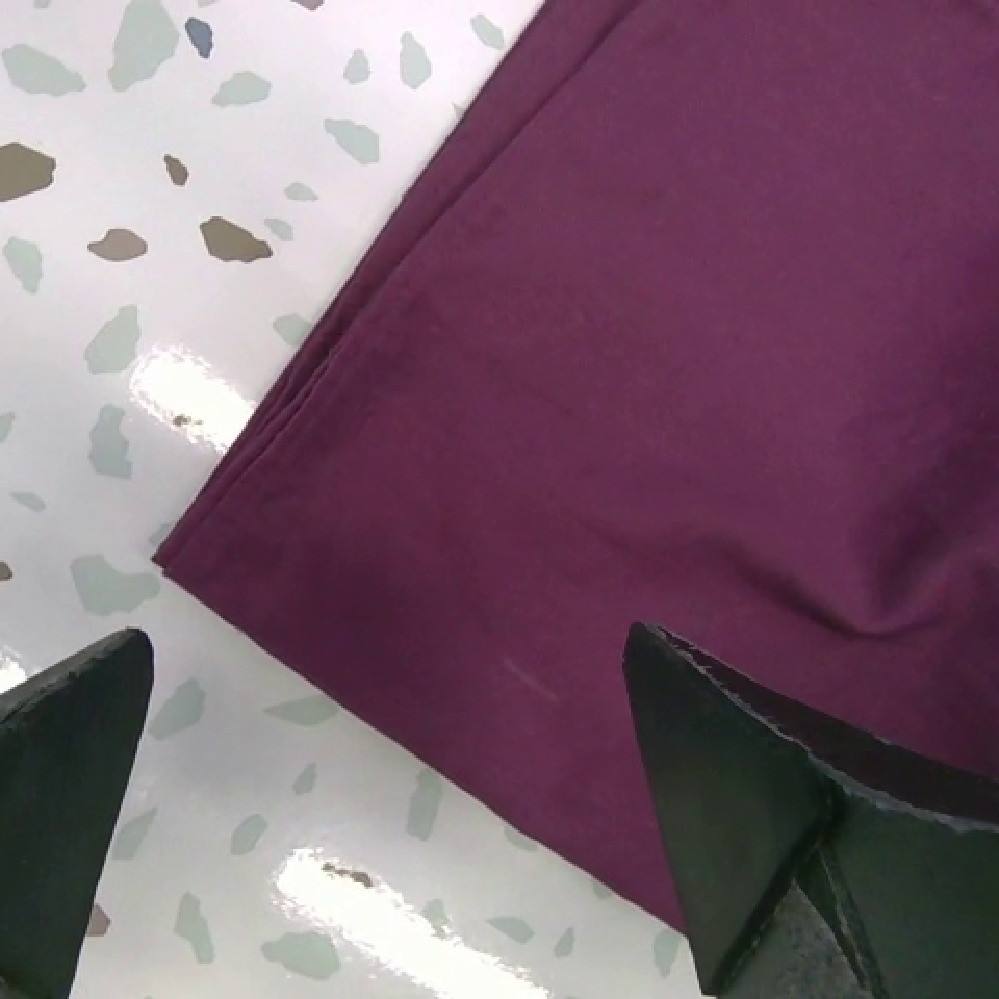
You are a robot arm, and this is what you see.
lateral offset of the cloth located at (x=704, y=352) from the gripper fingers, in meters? right 0.088
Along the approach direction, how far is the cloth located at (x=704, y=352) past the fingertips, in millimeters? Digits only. 109
